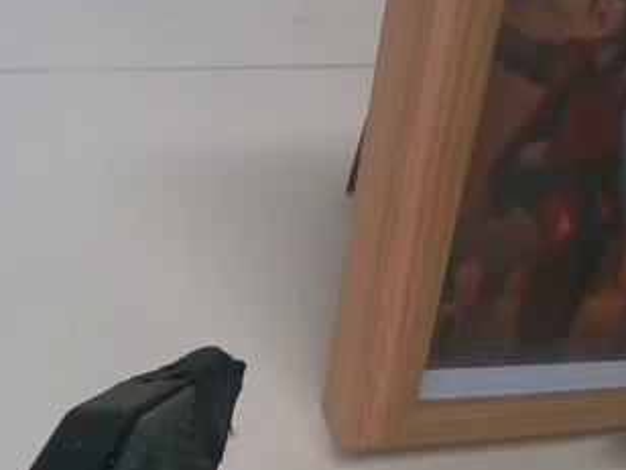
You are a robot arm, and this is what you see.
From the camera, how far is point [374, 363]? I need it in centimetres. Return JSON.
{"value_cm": 19.6}
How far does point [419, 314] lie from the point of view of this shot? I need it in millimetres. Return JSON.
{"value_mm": 192}
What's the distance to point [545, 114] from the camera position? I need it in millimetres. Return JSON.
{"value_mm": 190}
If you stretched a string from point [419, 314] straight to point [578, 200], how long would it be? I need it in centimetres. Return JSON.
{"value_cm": 5.3}
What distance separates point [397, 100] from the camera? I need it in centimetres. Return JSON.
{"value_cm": 18.0}
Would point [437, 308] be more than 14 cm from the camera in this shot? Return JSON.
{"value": true}
